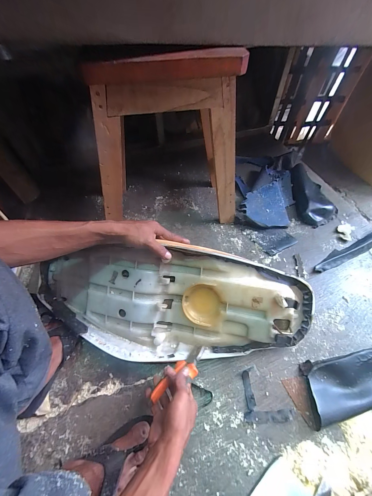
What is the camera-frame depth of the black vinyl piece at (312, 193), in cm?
81.9
